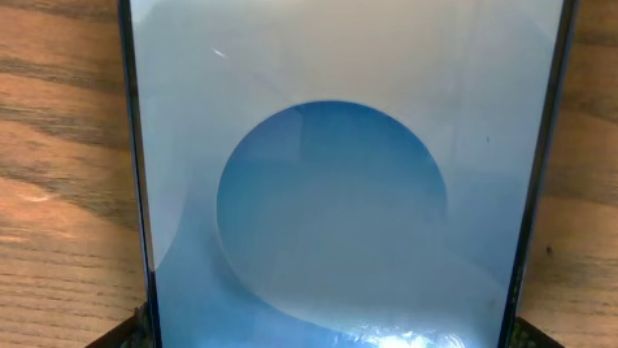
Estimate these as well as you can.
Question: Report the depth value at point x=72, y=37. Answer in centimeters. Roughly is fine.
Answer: 8 centimeters

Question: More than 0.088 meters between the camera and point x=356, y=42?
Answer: No

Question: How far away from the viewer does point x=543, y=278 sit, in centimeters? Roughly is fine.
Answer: 9 centimeters

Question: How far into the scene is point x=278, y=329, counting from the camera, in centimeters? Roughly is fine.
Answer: 9 centimeters

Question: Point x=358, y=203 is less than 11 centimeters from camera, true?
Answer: Yes

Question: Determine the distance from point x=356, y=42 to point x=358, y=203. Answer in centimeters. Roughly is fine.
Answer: 3 centimeters

